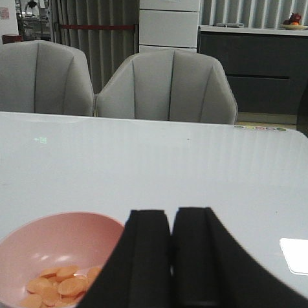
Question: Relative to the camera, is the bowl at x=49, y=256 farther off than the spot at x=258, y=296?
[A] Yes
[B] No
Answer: A

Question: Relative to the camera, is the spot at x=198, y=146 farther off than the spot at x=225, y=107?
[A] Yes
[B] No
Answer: B

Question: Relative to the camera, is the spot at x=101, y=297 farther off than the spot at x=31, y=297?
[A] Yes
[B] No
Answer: B

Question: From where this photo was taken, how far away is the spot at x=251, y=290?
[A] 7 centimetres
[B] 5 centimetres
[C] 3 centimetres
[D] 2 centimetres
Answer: A

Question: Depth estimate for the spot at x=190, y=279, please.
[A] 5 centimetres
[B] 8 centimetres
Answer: B

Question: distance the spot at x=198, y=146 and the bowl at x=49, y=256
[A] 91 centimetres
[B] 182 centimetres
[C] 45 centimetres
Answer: C

